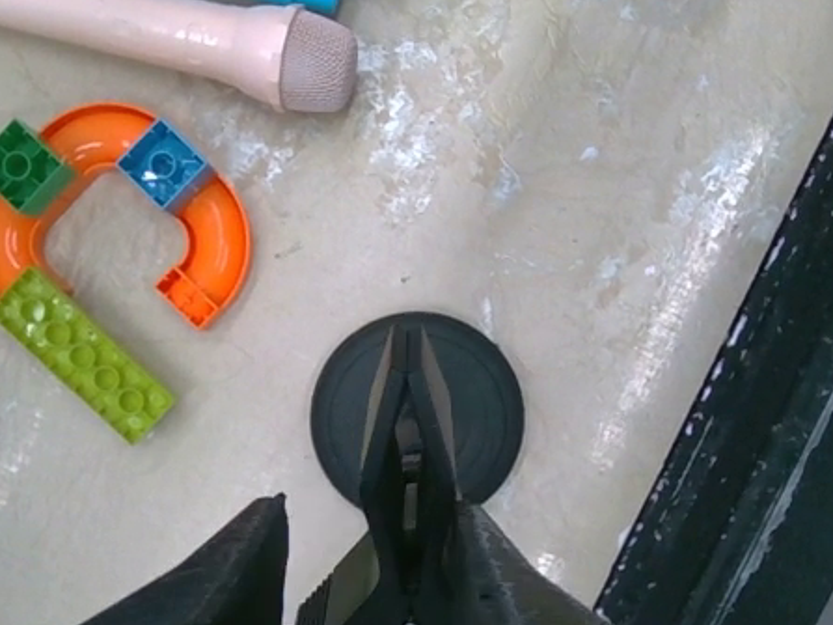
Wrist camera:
- Give the depth of the microphone at (274, 51) relative to the camera. Reply in plain English.
- 367 millimetres, roughly.
- How should I move, left or right, to get my gripper in line with the microphone at (274, 51)? Reply in plain English.
- Left, no doubt.
